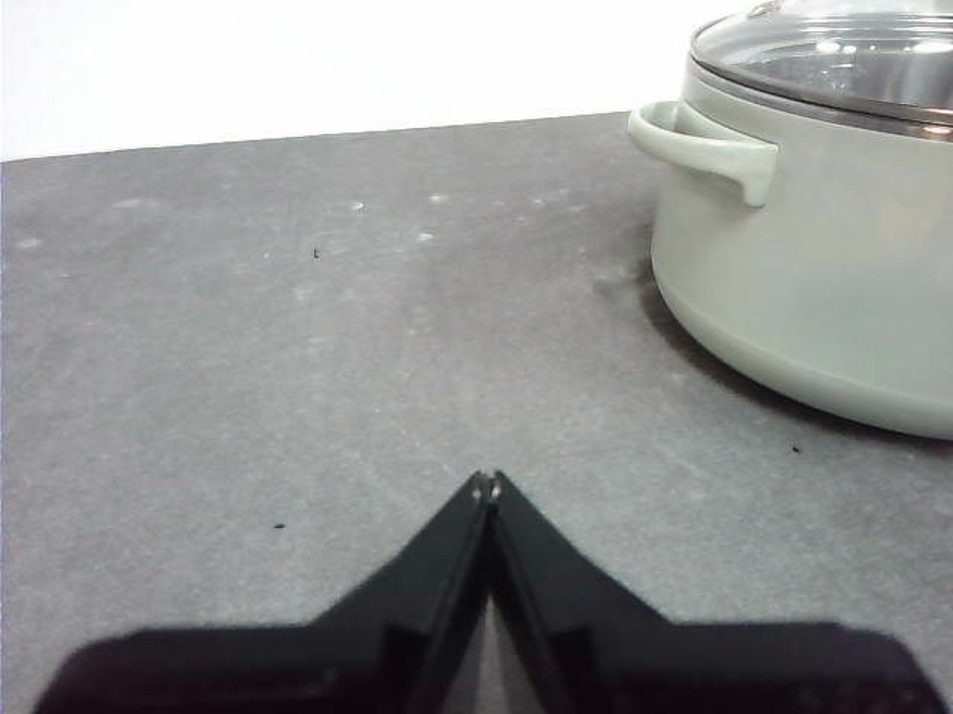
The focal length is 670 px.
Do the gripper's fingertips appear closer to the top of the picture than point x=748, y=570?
yes
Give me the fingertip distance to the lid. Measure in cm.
roughly 36.7 cm
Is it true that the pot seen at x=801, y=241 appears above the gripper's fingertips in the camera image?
yes
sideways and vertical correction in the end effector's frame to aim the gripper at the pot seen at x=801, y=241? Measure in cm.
right by 12.0 cm, then up by 2.2 cm
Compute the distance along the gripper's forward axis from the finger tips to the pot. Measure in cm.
roughly 14.5 cm
